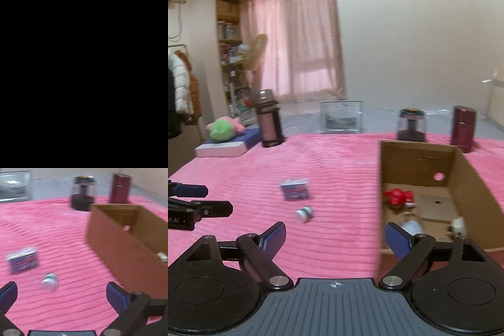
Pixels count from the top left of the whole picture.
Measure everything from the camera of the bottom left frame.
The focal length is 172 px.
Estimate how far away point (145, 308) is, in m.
0.079
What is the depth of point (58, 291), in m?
0.391
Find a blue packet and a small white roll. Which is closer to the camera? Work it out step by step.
Blue packet: pixel (23, 260), depth ~ 42.4 cm
Small white roll: pixel (50, 282), depth ~ 38.3 cm
Comparison: 38.3 < 42.4
Answer: small white roll
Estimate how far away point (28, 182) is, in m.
0.897
